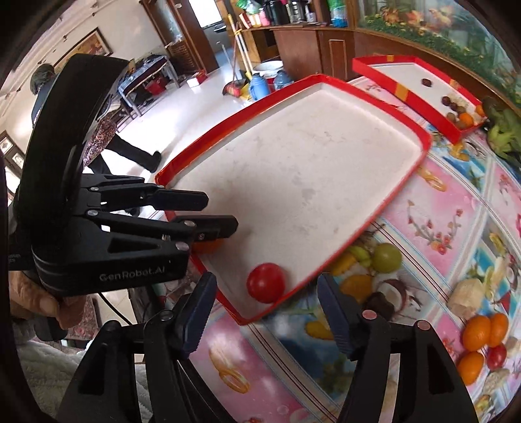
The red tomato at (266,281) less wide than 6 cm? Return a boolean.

True

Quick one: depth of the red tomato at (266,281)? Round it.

15 cm

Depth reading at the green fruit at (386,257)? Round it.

14 cm

